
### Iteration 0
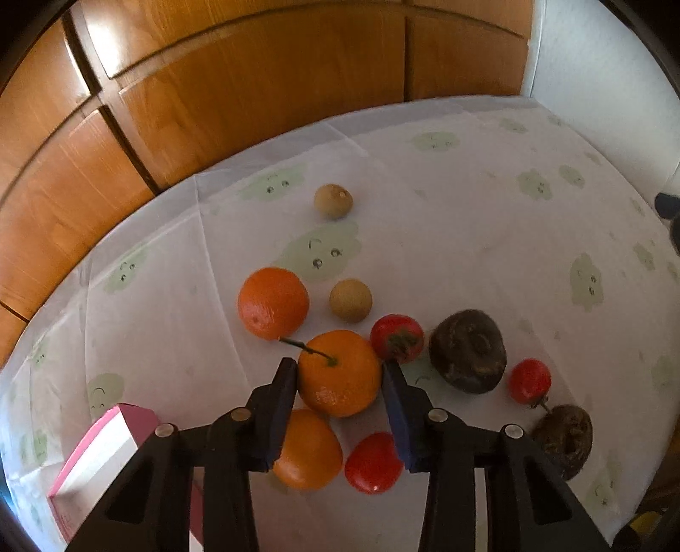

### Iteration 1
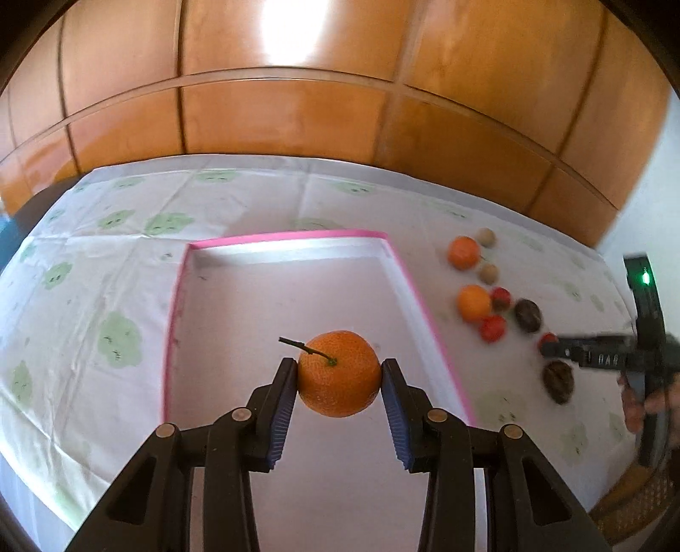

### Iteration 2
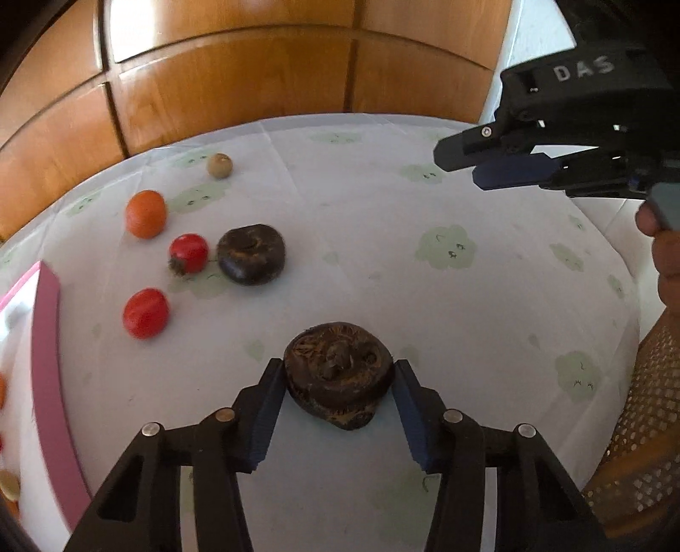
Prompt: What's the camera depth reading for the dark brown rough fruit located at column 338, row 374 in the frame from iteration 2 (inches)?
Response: Around 3.9 inches.

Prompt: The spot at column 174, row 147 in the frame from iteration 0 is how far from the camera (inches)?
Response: 8.7 inches, roughly.

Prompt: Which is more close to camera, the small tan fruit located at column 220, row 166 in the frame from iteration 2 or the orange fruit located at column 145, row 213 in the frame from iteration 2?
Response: It looks like the orange fruit is nearer.

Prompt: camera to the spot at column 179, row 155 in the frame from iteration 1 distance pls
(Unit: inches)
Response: It's 15.4 inches away.

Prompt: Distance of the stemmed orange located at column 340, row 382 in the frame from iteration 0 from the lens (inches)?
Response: It's about 4.1 inches away.

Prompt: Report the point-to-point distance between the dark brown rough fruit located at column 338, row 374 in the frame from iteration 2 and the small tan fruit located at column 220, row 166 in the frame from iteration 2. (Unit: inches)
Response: roughly 8.5 inches

